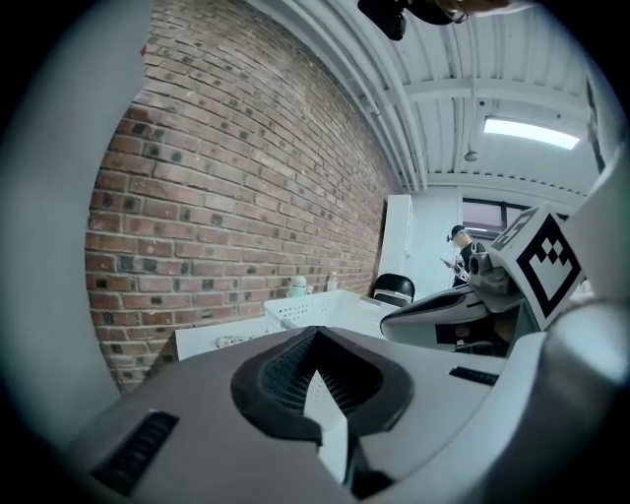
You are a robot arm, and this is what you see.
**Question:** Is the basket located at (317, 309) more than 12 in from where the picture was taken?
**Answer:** yes

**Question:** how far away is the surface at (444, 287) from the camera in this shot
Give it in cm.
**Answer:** 205.8 cm

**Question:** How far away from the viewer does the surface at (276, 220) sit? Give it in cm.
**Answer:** 65.2 cm

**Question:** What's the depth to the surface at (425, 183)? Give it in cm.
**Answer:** 208.7 cm

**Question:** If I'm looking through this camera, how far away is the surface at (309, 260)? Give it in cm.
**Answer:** 85.8 cm

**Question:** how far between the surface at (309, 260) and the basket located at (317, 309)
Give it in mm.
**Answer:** 420 mm

